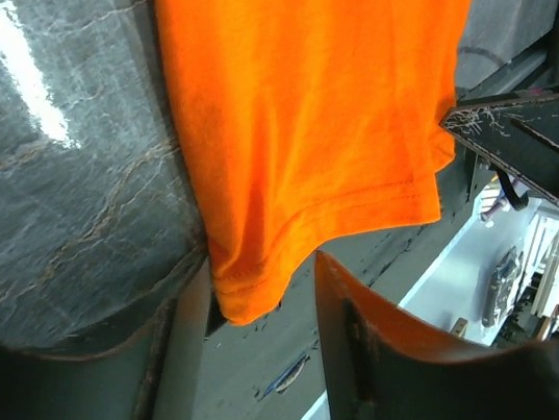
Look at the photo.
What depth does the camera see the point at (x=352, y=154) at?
Roughly 6.9 inches from the viewpoint.
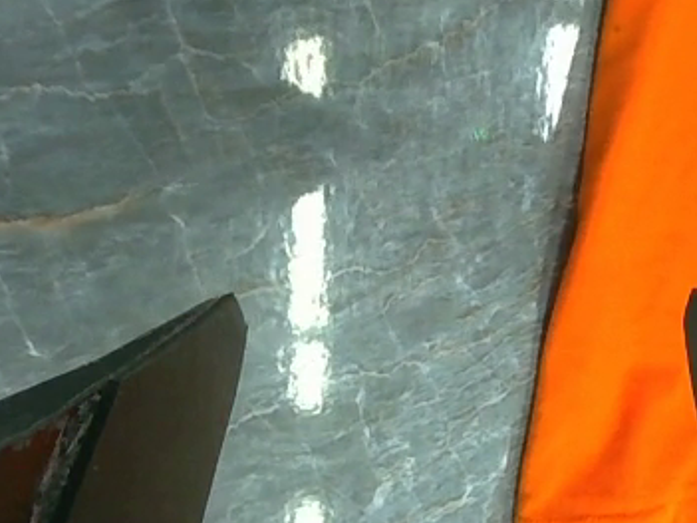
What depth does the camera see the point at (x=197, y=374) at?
Roughly 5.2 inches from the viewpoint.
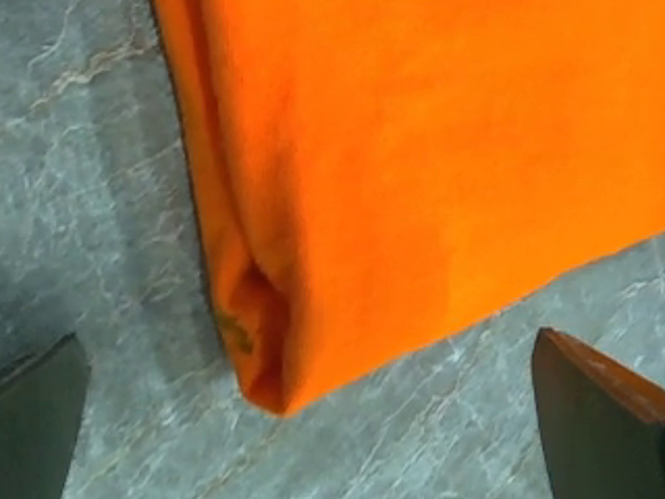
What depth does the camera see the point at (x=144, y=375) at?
Roughly 6.4 inches from the viewpoint.
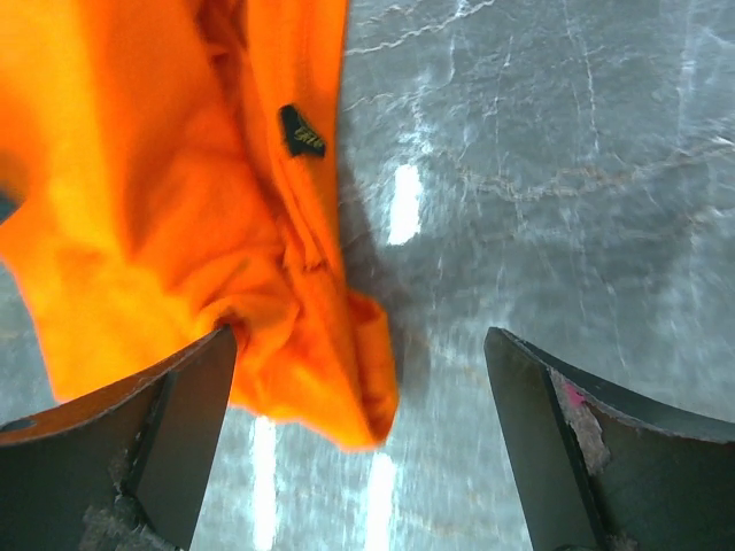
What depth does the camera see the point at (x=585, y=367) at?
Roughly 6.1 inches from the viewpoint.
